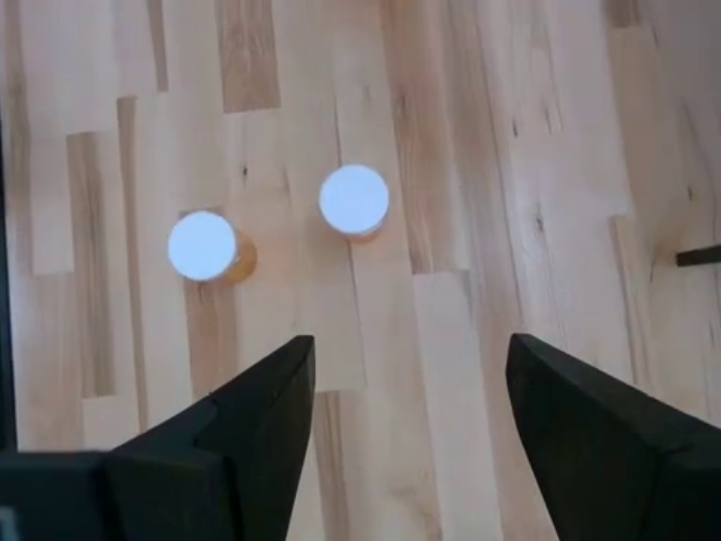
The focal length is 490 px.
Is the white-capped orange bottle at [214, 254] located on the left relative to the gripper in this image?

yes

In gripper-forward terms, how far away is the white-capped orange bottle at [214, 254] from the tips?

203mm

